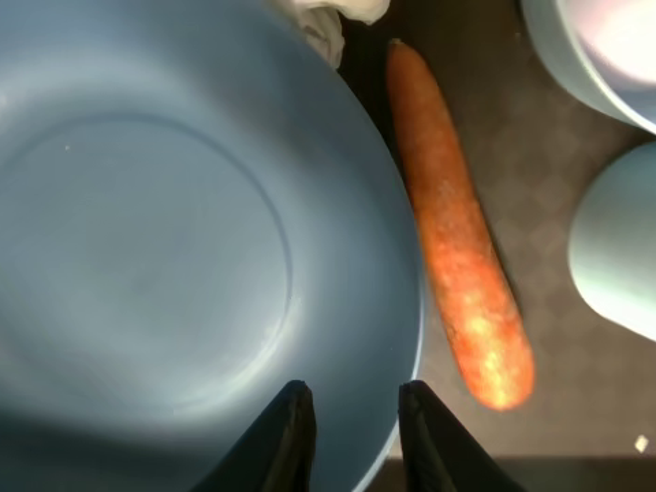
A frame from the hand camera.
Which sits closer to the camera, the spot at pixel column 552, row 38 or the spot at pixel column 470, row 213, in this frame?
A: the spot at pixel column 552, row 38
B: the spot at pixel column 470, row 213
A
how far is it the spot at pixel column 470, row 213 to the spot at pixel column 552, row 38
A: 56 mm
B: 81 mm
A
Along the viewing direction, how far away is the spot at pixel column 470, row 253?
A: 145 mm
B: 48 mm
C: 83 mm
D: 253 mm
A
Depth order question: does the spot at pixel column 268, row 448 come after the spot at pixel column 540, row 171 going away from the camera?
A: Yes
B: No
B
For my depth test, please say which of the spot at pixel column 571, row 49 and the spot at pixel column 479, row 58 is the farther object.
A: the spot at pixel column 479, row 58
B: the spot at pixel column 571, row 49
A
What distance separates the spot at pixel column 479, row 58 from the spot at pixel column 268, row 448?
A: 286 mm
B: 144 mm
B
